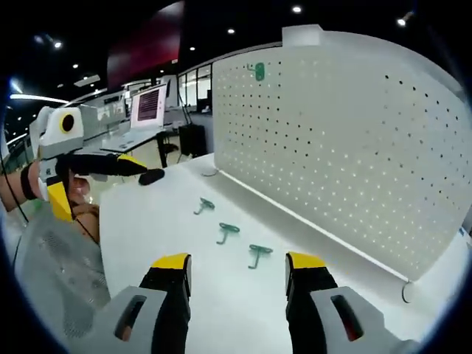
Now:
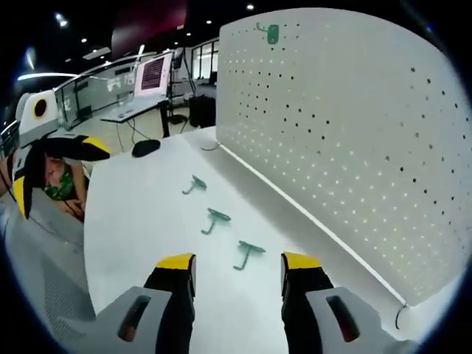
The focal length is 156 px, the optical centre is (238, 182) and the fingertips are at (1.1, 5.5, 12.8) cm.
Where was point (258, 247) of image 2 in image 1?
[266, 248]
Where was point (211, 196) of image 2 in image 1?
[219, 214]
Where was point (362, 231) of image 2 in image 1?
[360, 229]
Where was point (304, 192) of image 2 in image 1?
[298, 201]
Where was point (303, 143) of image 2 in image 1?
[292, 162]
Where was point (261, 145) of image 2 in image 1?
[256, 168]
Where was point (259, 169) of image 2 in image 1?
[257, 188]
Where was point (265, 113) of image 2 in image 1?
[257, 140]
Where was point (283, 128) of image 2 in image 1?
[274, 152]
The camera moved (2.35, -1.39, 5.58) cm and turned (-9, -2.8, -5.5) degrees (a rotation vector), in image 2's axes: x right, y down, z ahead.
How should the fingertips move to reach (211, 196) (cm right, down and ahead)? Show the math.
Match in image 1: (219, 214)
Lens distortion: small
Without the rotation = (219, 214) rotated by (9, 2.8, 5.5) degrees = (225, 187)
Parallax in x = 225 - 211 = 14 px
Pixels from centre = 225 - 238 = -13 px
Depth = (focal length * move right - pixels from centre * move ahead) / parallax = (156 * 2.35 - (-13) * 5.58) / 14 = (366.6 - (-72.54)) / 14 = 439.14 / 14 = 31.4 cm
Right of the camera = (x - centre x) * depth / focal length = (211 - 238) * 31.4 / 156 = -5.4 cm
Down from the camera = (y - centre y) * depth / focal length = (196 - 182) * 31.4 / 156 = 2.8 cm
From the fingertips = (right, down, depth) - fingertips = (-5.4, 2.8, 31.4) - (1.1, 5.5, 12.8) = (-6.5, -2.7, 18.6) cm
Between the fingers? no
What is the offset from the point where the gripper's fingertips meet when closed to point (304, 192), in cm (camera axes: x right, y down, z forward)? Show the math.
Match in image 1: (298, 201)
Lens distortion: small
Without the rotation = (298, 201) rotated by (9, 2.8, 5.5) degrees = (305, 183)
Parallax in y = 183 - 192 = -9 px, too small to triangulate
Estimated depth ~ 27.3 cm
Right of the camera ~ 12.3 cm
Down from the camera ~ 1.8 cm
From the fingertips = (right, down, depth) - fingertips = (12.3, 1.8, 27.3) - (1.1, 5.5, 12.8) = (11.2, -3.7, 14.5) cm
Between the fingers? no
